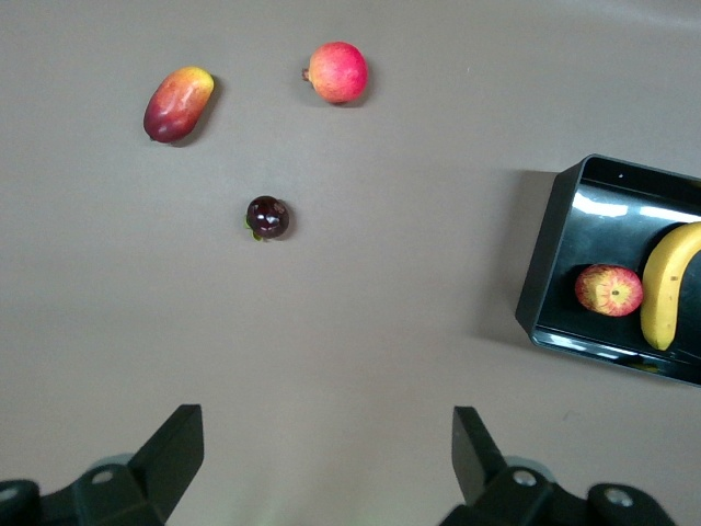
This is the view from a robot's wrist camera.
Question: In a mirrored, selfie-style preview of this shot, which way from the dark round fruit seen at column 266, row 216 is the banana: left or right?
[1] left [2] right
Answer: [1]

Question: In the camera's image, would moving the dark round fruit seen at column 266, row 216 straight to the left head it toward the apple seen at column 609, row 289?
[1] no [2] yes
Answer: [1]

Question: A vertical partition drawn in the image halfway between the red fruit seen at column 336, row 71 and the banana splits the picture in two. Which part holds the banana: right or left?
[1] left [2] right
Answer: [2]

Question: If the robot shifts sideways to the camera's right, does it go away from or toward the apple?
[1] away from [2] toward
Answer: [2]

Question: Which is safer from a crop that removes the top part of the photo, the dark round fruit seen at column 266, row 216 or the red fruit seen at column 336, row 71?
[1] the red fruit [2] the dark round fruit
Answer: [2]

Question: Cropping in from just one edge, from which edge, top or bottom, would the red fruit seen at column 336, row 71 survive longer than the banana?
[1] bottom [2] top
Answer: [1]

